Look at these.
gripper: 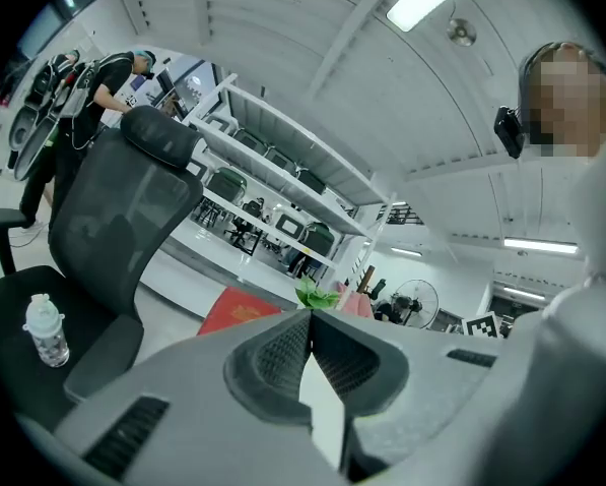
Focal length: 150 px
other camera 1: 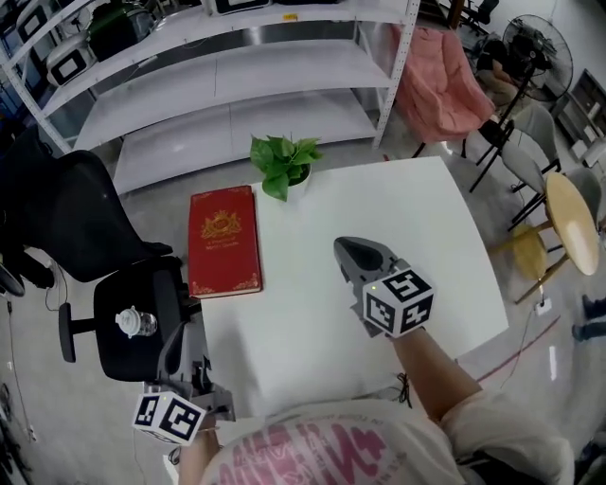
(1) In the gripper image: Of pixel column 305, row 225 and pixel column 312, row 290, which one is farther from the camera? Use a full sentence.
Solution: Comparing pixel column 312, row 290 with pixel column 305, row 225, the object at greater depth is pixel column 305, row 225.
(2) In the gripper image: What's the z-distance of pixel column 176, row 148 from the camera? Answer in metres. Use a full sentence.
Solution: The depth of pixel column 176, row 148 is 0.346 m.
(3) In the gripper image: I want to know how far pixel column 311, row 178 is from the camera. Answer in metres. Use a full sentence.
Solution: From where the picture was taken, pixel column 311, row 178 is about 1.250 m away.
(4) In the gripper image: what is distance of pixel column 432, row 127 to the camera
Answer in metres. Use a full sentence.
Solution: The picture puts pixel column 432, row 127 at a depth of 1.103 m.
